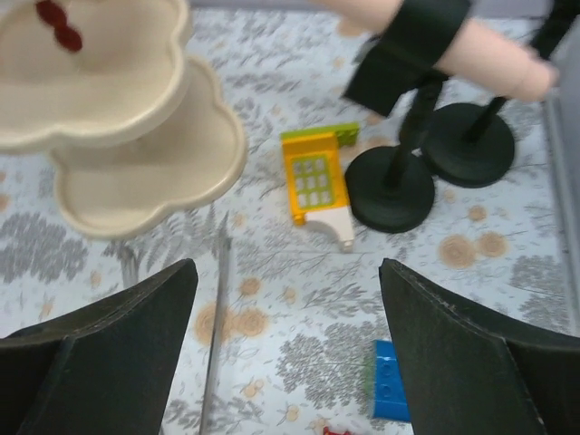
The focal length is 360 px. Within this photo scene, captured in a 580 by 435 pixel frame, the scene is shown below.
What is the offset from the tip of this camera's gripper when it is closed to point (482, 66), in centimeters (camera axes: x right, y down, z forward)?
(11.9, -11.4, 6.6)

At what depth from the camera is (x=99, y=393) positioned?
0.076m

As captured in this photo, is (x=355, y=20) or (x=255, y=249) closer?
(x=355, y=20)

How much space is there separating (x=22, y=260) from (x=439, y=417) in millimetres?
495

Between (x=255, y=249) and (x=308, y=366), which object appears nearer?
(x=308, y=366)

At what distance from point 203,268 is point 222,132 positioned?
17.9 cm

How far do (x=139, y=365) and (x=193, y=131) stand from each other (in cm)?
41.3

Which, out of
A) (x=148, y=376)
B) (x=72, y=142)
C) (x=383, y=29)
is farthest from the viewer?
(x=72, y=142)

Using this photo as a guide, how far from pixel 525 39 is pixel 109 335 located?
0.627 m

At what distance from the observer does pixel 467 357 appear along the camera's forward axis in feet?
0.251

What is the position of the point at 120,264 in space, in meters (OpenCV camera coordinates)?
(-0.200, 0.050, 0.417)

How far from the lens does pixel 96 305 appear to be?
9.4 cm

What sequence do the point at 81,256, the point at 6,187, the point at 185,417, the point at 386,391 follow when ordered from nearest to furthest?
the point at 386,391, the point at 185,417, the point at 81,256, the point at 6,187

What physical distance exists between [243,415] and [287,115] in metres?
0.359

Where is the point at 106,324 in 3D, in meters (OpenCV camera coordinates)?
(-0.042, 0.023, 0.080)

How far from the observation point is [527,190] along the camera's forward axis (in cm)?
41.6

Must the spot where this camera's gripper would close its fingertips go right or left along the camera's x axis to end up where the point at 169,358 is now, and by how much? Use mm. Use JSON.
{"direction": "left", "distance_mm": 39}

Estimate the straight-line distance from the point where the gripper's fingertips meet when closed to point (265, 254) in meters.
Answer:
0.263

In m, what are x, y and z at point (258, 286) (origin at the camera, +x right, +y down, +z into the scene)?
(-0.035, 0.073, 0.398)

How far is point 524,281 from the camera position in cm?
38.1

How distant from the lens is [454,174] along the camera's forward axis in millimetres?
412

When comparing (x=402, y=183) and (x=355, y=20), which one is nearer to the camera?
(x=355, y=20)

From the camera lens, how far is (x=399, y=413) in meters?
0.281

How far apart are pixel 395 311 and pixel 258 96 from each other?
0.421m

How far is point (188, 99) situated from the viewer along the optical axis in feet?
1.594

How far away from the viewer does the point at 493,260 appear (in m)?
0.391

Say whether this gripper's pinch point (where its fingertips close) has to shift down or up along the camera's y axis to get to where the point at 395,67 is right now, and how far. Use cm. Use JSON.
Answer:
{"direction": "up", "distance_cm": 12.1}
